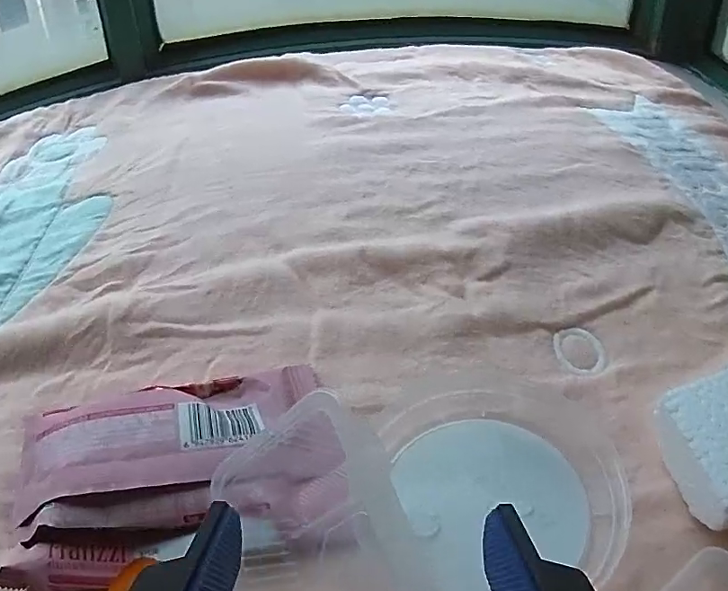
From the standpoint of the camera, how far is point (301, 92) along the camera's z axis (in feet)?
1.441

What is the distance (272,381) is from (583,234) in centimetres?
18.4

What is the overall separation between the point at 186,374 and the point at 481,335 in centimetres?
12.8

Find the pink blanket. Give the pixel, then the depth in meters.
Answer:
(313,218), 0.303 meters

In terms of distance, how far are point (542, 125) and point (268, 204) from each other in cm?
21.9

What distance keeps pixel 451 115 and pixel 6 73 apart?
0.485 meters

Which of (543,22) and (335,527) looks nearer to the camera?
(335,527)

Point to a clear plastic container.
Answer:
[349, 515]

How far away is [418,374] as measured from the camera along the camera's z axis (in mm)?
222

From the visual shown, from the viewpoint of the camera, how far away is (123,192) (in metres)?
0.340

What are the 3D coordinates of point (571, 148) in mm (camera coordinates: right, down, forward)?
(146, -108, 367)

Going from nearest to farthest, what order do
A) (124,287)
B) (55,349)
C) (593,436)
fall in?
(593,436) < (55,349) < (124,287)

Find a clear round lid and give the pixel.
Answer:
[492, 492]

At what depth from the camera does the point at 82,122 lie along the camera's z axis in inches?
17.29

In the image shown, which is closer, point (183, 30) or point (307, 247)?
point (307, 247)

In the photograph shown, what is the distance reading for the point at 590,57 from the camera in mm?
525

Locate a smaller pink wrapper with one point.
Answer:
(79, 568)

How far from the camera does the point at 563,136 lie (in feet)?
1.241

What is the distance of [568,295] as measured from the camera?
25.5 centimetres

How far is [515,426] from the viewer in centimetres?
20.2

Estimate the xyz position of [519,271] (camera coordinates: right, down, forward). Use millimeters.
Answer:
(76, -13, 266)
